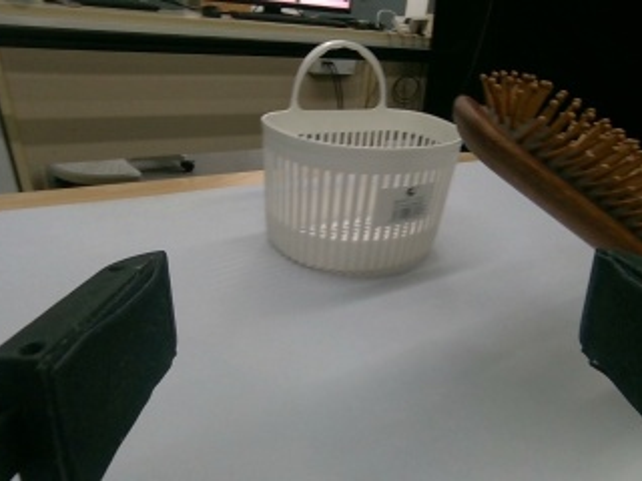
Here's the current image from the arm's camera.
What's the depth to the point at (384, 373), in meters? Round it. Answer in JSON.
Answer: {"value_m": 0.24}
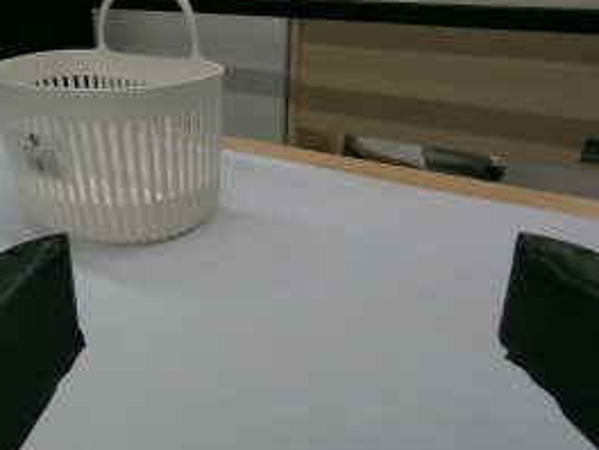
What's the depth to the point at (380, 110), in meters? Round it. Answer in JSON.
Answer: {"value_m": 1.47}
